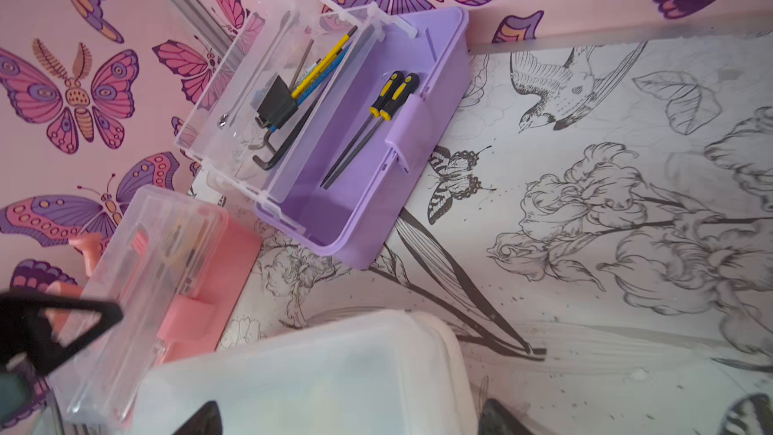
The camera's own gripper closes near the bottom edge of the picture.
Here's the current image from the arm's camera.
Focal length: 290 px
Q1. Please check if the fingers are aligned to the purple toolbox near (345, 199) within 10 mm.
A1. No.

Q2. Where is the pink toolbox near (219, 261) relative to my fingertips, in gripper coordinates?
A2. Left 170 mm, down 91 mm, forward 268 mm.

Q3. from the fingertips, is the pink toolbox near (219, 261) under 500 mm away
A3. Yes.

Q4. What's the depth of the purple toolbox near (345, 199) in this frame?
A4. 384 mm.

